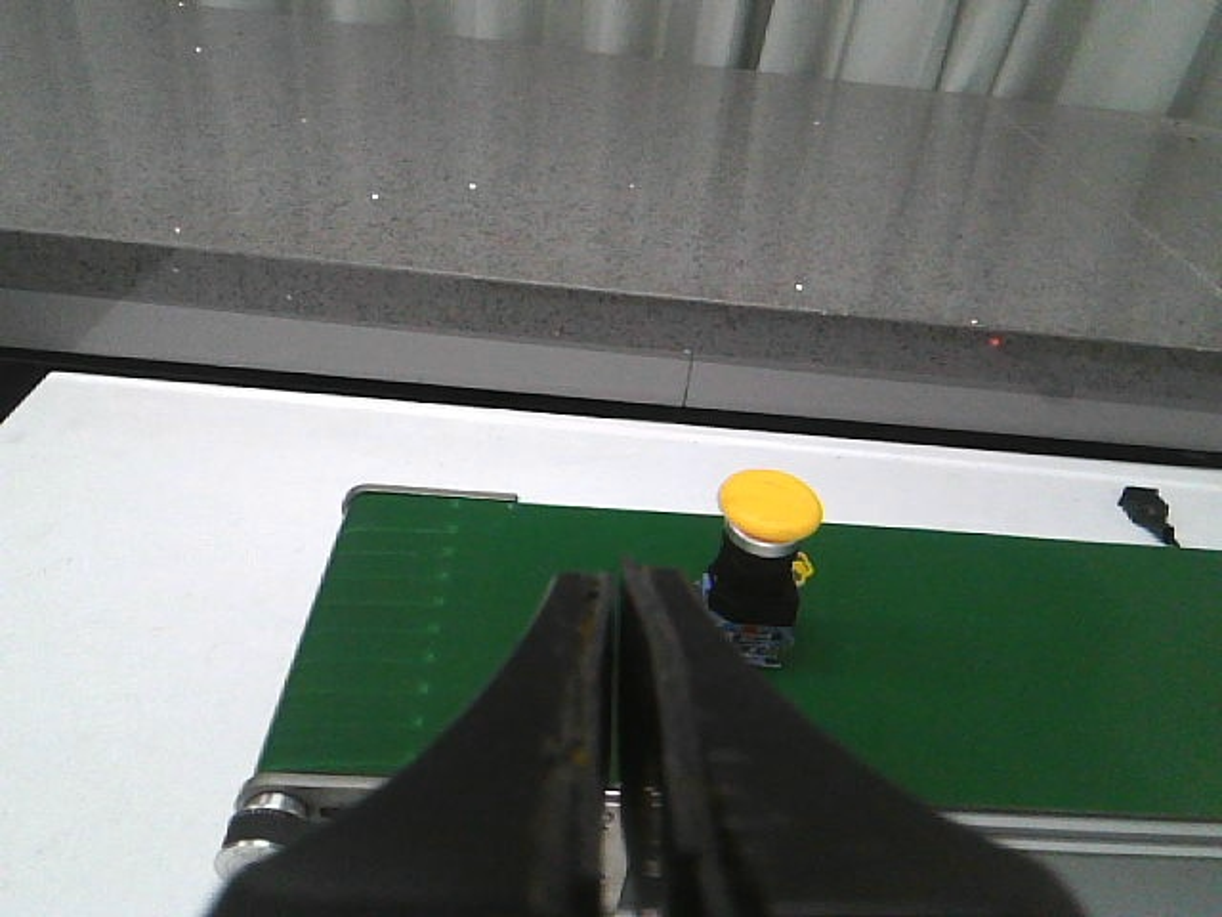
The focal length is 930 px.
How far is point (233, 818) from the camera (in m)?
0.29
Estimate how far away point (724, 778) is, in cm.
6.9
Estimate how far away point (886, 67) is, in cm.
110.6
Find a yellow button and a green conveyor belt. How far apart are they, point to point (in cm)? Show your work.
Yellow button: at (766, 505), depth ~ 33.2 cm
Green conveyor belt: at (1003, 673), depth ~ 37.9 cm
Gap across the image ~ 12.5 cm
Depth gap = 37.9 - 33.2 = 4.7 cm
Distance = sqrt(gap across the image**2 + depth gap**2) = sqrt(12.5**2 + 4.7**2) = 13.4 cm
